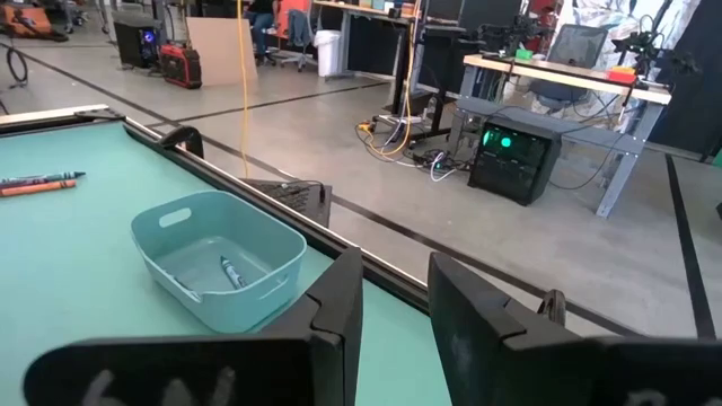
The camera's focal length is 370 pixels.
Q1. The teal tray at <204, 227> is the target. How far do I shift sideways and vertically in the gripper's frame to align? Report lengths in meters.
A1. It's 0.19 m to the left and 0.11 m down.

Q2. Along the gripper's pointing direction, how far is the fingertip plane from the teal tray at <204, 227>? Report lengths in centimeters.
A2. 27 cm in the pointing direction.

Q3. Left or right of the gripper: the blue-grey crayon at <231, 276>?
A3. It's left for the blue-grey crayon at <231, 276>.

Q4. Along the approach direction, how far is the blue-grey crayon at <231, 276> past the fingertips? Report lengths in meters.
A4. It's 0.22 m.

